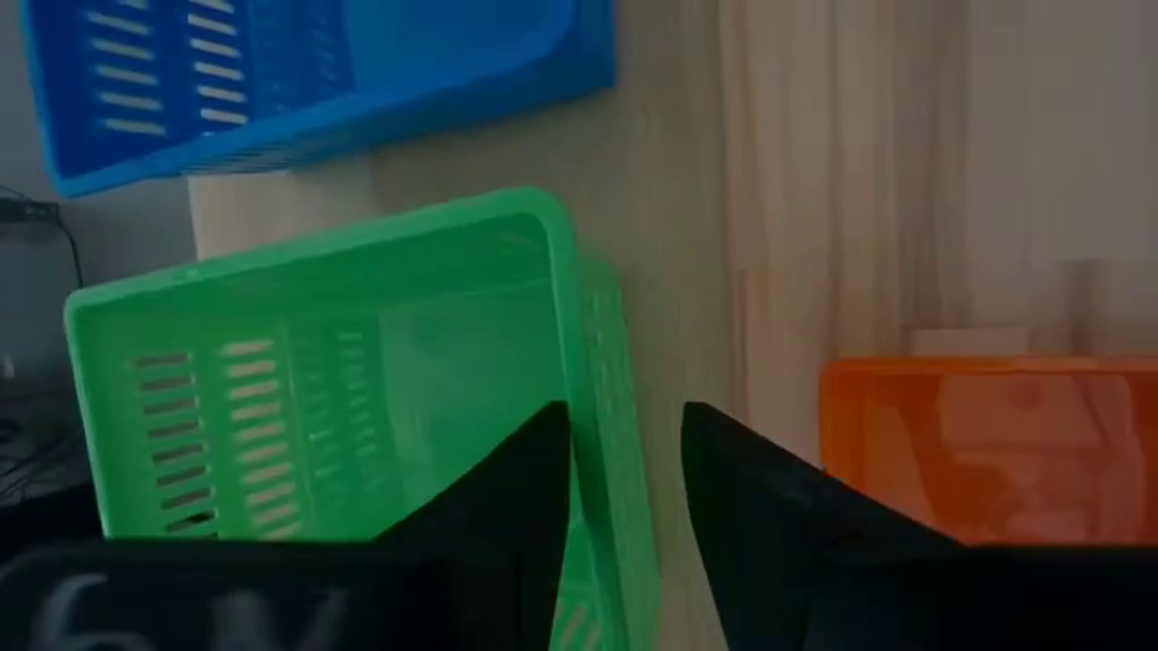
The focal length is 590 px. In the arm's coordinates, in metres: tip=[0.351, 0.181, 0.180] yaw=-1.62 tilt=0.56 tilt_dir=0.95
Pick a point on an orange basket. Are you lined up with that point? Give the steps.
Orange basket: at (1003, 445)
Where the gripper would land: (785, 355)
Offset right in the picture ≈ 0.083 m
Offset up in the picture ≈ -0.034 m
Picture right, in the arm's axes = (cos(yaw), sin(yaw)) = (cos(-1.62), sin(-1.62)) = (-0.049, -0.999)
Picture up, in the arm's axes = (-sin(yaw), cos(yaw)) = (0.999, -0.049)
Move = offset right × picture right + offset up × picture up = 0.083 × (-0.049, -0.999) + (-0.034) × (0.999, -0.049) = (-0.038, -0.081) m
New position = tip + move = (0.351, 0.181) + (-0.038, -0.081) = (0.313, 0.100) m
Length of the move = √((-0.038)² + (-0.081)²) = 0.089 m
Lined up (within 0.02 m)? 0.089 ≥ 0.02, so no
